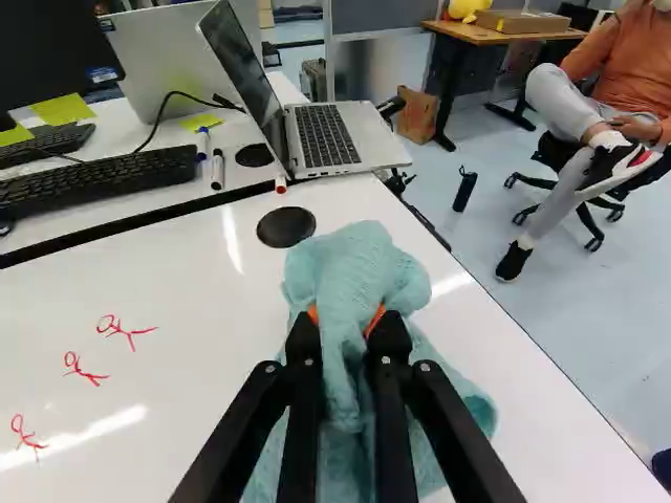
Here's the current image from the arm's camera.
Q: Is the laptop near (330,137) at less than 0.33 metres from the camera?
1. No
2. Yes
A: 1. No
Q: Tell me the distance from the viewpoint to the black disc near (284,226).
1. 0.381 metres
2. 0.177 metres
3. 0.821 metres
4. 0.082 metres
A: 1. 0.381 metres
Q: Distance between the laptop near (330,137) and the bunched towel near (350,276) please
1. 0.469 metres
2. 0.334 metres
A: 1. 0.469 metres
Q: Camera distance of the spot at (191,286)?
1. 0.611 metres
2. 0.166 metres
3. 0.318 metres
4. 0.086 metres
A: 3. 0.318 metres
